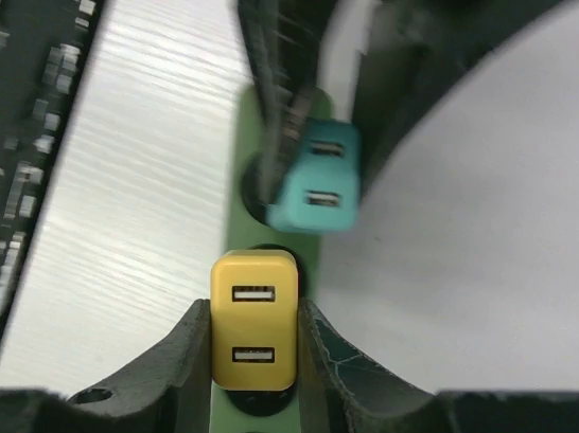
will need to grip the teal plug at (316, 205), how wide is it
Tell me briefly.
Around 26 mm across.
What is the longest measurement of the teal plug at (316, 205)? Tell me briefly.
around 40 mm
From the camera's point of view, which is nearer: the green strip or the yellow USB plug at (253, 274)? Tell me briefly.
That's the yellow USB plug.
